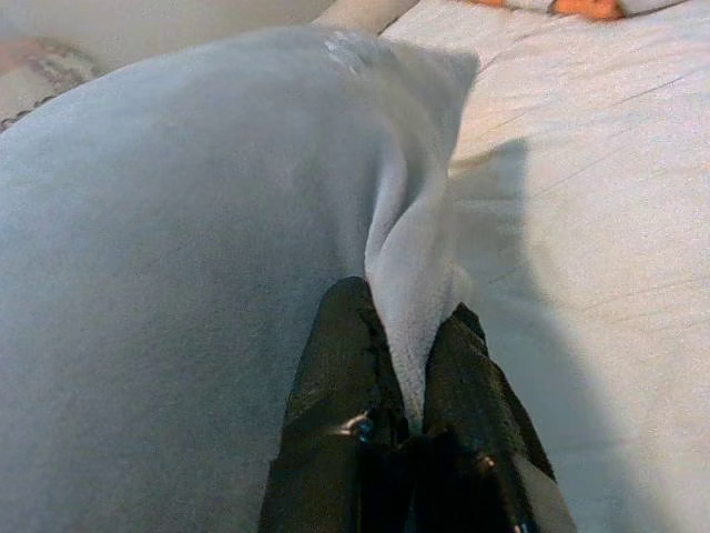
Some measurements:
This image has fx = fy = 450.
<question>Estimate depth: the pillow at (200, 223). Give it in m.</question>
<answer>The pillow at (200, 223) sits about 0.099 metres away.</answer>
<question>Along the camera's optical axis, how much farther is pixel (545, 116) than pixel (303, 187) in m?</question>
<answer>It's 0.302 metres farther away.</answer>
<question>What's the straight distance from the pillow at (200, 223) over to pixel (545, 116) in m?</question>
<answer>Around 0.402 metres, point to point.</answer>
